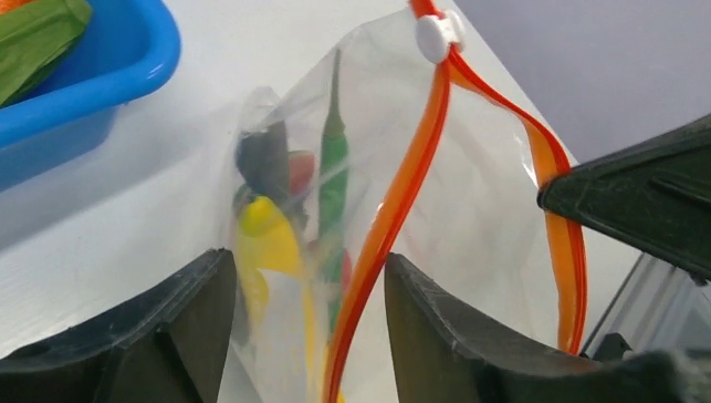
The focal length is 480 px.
Checking: how far is pixel (x=110, y=156) from my camera right now?
[A] 0.35 metres
[B] 0.22 metres
[C] 0.14 metres
[D] 0.56 metres
Answer:
A
pixel (x=196, y=72) further than 0.3 metres from cam
[A] No
[B] Yes
Answer:
B
So how far away from us is pixel (x=147, y=292) in this picture?
[A] 0.10 metres
[B] 0.07 metres
Answer:
A
Give me the direct distance from pixel (x=110, y=156) to pixel (x=696, y=220).
[A] 0.36 metres
[B] 0.98 metres
[C] 0.70 metres
[D] 0.50 metres
Answer:
A
Given 0.082 metres, is pixel (x=206, y=262) nearer the camera than that?
[A] No
[B] Yes
Answer:
A
At what distance from the camera does pixel (x=234, y=16) appear?
[A] 0.99 metres
[B] 0.46 metres
Answer:
B
I want the one farther from the camera, pixel (x=696, y=220) or pixel (x=112, y=250).
[A] pixel (x=112, y=250)
[B] pixel (x=696, y=220)
Answer:
A
